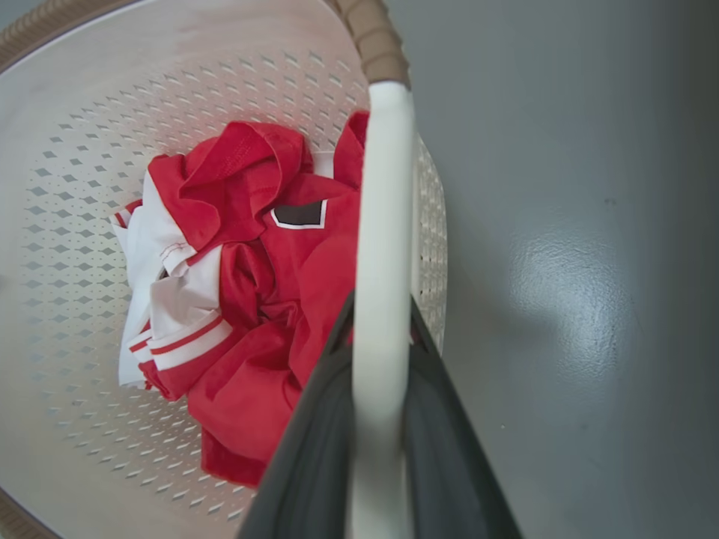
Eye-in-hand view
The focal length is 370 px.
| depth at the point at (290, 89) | 189 mm |
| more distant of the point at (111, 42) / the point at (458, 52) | The point at (458, 52) |
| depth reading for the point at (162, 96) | 207 mm |
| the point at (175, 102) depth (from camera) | 213 mm |
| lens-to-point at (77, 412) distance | 235 mm |
